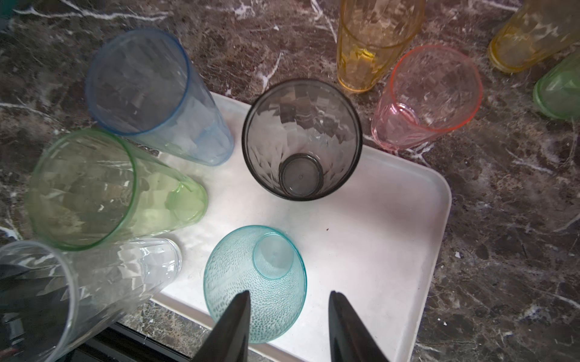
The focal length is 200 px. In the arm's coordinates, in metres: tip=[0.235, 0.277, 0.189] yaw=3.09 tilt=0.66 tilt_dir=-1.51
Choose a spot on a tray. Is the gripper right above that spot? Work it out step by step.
Tray: at (365, 235)
Where the gripper would land: (299, 255)
Offset right in the image ≈ 0.085 m
Offset up in the image ≈ 0.024 m
Image right, in the arm's axes = (cos(yaw), sin(yaw)) = (cos(3.09), sin(3.09)) = (-0.999, 0.052)
Image up, in the arm's axes = (-sin(yaw), cos(yaw)) = (-0.052, -0.999)
Move = offset right × image right + offset up × image up = 0.085 × (-0.999, 0.052) + 0.024 × (-0.052, -0.999) = (-0.086, -0.020) m
Target = tip + move = (0.235, 0.277) + (-0.086, -0.020) = (0.149, 0.257) m
Distance to move = √((-0.086)² + (-0.020)²) = 0.088 m
Lined up (within 0.02 m)? 0.088 ≥ 0.02, so no
